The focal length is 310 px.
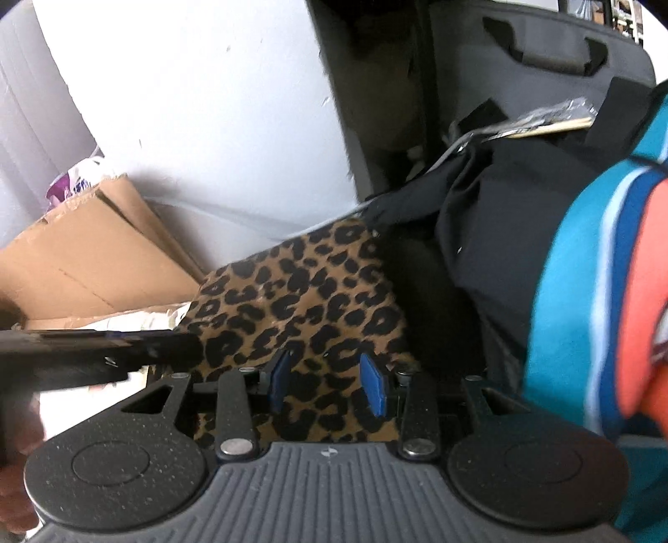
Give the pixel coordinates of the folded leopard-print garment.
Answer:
(301, 301)

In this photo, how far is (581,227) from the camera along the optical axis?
0.079m

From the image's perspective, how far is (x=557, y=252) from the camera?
0.297 feet

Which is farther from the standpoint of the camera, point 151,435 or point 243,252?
point 243,252

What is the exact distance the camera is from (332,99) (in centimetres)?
22.1

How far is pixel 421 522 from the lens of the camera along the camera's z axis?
0.125ft

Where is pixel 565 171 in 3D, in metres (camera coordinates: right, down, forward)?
(0.195, -0.101, 0.200)

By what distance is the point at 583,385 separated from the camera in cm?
7.6

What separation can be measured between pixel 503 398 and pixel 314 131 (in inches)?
9.67

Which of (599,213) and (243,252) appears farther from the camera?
(243,252)

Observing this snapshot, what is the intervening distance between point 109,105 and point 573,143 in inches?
17.76

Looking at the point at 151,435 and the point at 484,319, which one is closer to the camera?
the point at 151,435

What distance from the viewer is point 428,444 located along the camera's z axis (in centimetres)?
5.7

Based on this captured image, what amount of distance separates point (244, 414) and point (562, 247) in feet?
0.372

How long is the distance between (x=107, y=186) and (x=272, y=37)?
19.4 centimetres

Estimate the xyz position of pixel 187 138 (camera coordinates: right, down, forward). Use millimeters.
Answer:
(-135, -134, 228)

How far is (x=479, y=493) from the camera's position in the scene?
1.65 inches

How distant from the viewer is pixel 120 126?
0.673 feet
